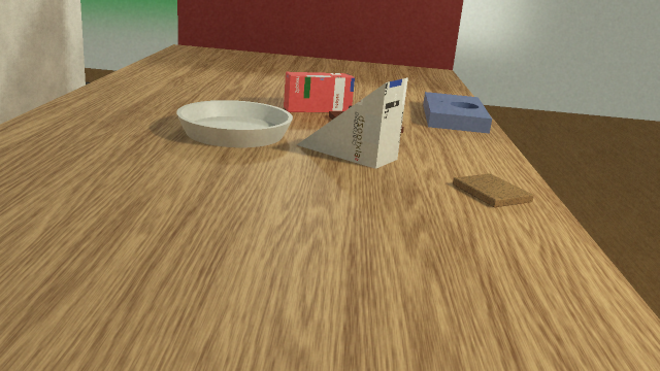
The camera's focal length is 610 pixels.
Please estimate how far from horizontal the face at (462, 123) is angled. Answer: 90°
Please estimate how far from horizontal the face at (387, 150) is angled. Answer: 90°
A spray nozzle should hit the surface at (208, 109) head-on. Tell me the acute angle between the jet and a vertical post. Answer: 67°
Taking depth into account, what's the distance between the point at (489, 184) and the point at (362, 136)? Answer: 0.131 m
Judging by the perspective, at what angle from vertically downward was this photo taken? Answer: 69°
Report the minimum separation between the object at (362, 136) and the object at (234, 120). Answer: 0.019 m
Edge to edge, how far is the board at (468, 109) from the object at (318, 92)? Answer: 0.100 m
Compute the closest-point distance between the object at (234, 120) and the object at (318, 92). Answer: 0.061 m
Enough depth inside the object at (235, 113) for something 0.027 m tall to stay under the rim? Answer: No
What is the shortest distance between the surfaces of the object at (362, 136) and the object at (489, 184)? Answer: 0.074 m
